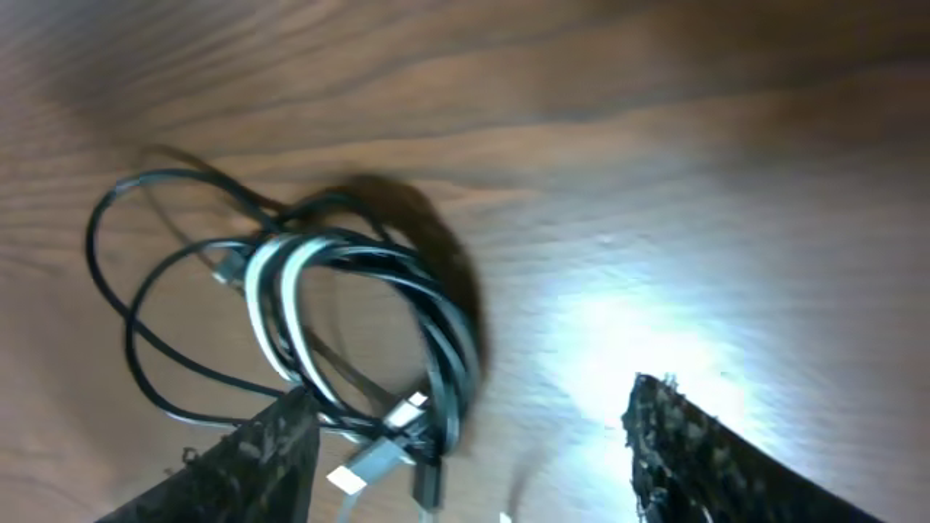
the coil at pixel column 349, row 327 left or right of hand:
left
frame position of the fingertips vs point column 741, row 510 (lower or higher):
higher
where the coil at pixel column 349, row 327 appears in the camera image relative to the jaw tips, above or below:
above
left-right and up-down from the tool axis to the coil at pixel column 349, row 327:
2.0 inches to the left, then 1.9 inches down
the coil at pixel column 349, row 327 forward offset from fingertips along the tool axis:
4.4 inches
